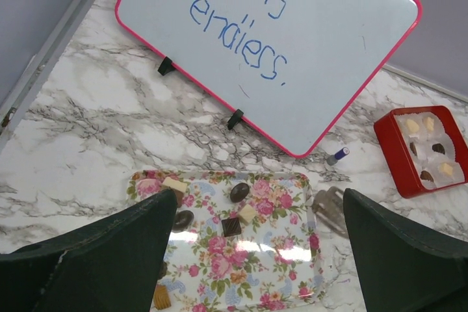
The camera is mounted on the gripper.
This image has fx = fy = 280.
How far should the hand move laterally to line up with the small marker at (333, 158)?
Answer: right by 0.126 m
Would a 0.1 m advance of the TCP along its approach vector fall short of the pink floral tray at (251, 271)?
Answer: no
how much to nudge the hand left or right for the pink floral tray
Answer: left by 0.024 m
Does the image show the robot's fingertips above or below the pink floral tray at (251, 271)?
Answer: above
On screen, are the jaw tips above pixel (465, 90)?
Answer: no
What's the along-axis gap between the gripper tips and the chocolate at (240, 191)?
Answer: roughly 0.169 m
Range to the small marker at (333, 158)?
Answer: roughly 0.538 m
